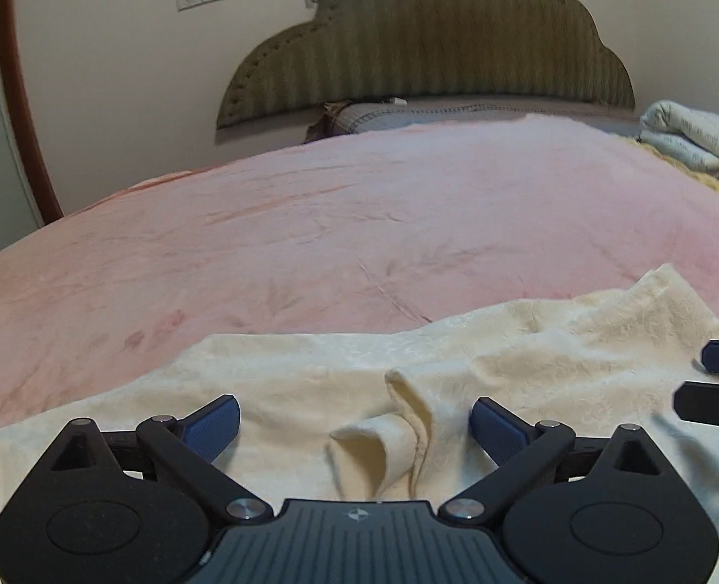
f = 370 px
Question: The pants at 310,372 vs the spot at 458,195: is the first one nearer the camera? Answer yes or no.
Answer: Yes

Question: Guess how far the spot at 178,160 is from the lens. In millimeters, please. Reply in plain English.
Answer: Measured from the camera, the spot at 178,160 is 1172mm away.

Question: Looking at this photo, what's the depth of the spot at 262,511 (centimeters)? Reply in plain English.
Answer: The estimated depth of the spot at 262,511 from the camera is 5.8cm.

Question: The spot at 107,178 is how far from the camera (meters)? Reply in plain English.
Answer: The range from the camera to the spot at 107,178 is 1.115m.

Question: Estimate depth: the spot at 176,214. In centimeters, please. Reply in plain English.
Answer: The range from the camera to the spot at 176,214 is 38.2cm.

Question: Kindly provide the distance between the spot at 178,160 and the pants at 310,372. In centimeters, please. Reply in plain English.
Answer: Measured in 3D, the distance from the spot at 178,160 to the pants at 310,372 is 130.2cm.

